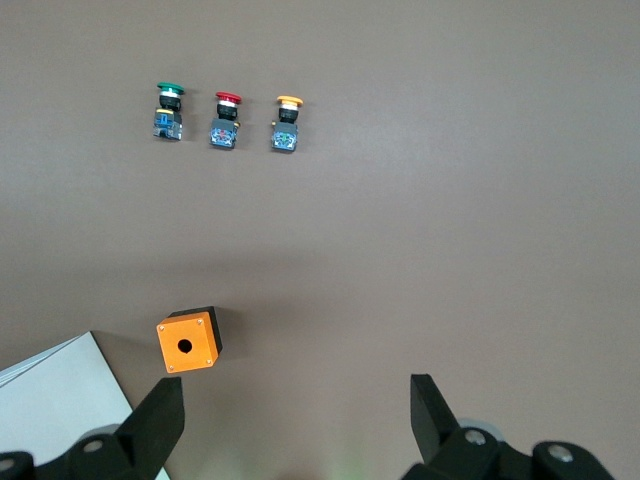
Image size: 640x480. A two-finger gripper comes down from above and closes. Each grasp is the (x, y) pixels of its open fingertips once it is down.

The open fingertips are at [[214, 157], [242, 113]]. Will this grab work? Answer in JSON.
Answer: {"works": false, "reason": "blocked"}

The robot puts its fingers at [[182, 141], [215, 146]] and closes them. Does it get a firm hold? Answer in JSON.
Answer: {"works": false, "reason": "finger_hits_object"}

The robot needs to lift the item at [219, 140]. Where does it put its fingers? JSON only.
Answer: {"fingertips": [[207, 130], [243, 138]]}

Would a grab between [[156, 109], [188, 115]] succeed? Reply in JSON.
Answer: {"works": true}

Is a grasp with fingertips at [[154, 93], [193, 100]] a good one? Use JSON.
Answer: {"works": true}

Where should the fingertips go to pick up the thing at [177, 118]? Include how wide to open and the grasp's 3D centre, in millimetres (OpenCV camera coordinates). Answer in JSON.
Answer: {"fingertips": [[165, 141], [178, 83]], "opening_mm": 90, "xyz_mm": [-229, -196, 586]}

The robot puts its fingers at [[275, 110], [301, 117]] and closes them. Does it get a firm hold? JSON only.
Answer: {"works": true}

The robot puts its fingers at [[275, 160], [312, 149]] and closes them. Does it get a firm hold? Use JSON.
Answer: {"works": false, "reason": "slips"}

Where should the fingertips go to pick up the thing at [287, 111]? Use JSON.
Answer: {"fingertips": [[269, 122], [304, 127]]}

